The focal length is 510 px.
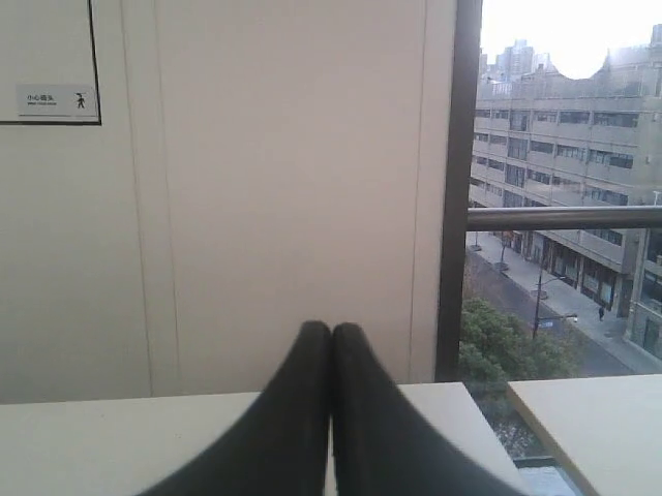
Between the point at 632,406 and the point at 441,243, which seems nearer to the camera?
the point at 632,406

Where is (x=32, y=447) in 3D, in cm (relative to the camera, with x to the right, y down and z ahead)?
(-36.7, 27.4, 63.4)

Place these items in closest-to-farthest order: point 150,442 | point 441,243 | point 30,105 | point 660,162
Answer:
point 150,442 < point 30,105 < point 441,243 < point 660,162

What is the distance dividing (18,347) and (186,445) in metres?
0.501

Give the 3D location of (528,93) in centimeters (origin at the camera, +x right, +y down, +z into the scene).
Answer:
(43.2, -28.9, 111.9)

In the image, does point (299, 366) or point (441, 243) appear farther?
point (441, 243)

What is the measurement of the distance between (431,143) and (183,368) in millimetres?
645

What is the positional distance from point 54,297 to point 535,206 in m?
1.008

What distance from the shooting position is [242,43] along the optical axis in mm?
888

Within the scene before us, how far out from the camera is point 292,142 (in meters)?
0.931

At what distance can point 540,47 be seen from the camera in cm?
109.7

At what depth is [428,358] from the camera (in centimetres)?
105.9

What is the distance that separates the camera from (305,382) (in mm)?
88

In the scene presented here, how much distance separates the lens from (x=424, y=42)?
3.043 ft

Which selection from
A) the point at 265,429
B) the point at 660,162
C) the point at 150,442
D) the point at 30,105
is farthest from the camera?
the point at 660,162

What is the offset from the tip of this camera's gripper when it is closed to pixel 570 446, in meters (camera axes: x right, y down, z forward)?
(0.304, 0.247, 0.529)

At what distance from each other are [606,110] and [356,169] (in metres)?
0.613

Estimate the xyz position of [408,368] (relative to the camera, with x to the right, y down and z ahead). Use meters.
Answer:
(0.162, 0.295, 1.059)

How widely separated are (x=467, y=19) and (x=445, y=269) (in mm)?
470

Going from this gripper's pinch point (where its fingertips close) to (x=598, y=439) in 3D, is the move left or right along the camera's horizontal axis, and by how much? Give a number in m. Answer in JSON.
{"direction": "right", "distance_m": 0.346}

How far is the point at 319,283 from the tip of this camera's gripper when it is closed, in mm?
876

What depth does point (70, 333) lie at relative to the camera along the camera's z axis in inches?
37.27

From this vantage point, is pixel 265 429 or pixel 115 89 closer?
pixel 265 429

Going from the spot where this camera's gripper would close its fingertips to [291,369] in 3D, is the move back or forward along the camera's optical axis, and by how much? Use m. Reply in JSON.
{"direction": "back", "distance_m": 0.028}

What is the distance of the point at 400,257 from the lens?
1.005m

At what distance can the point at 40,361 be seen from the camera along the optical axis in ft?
3.122

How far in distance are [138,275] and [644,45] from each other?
3.795ft
